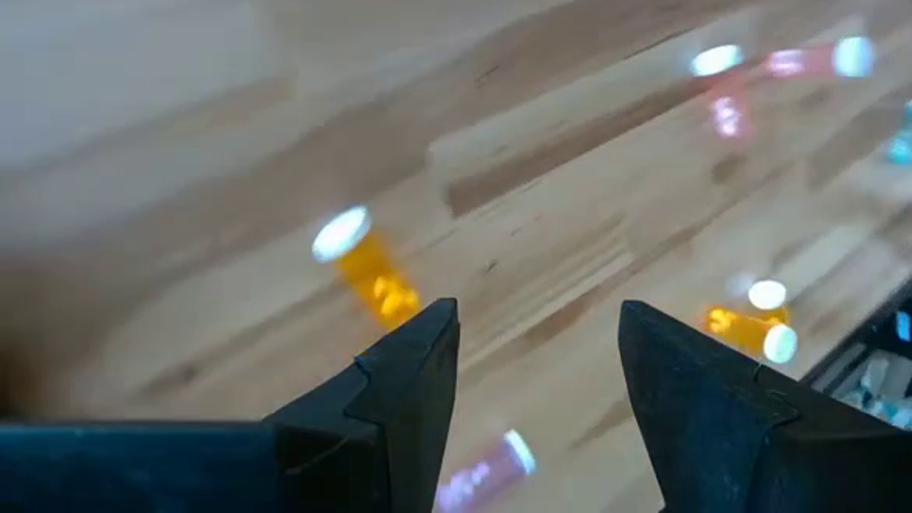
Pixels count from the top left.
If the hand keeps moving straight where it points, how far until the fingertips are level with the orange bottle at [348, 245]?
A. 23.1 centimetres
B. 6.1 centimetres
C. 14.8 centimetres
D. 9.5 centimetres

C

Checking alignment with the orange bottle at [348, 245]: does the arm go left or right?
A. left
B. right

A

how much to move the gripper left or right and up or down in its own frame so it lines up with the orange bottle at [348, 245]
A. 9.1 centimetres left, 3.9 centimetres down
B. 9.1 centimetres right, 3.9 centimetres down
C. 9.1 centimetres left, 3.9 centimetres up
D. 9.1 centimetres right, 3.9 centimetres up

A

